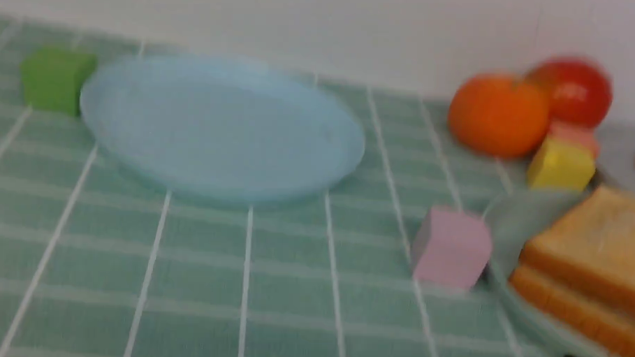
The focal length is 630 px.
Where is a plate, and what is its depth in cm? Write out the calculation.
Pixel: (222, 130)
Edges: (82, 111), (363, 149)
Span in the image = sqrt((363 - 82)^2 + (149 - 111)^2) = 284 px
Real span: about 19.7 cm
Distance from the camera = focal length * real span / span in the image = 630 * 19.7 / 284 = 43.7 cm
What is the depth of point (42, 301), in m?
0.297
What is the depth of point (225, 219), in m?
0.386
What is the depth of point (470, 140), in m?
0.518
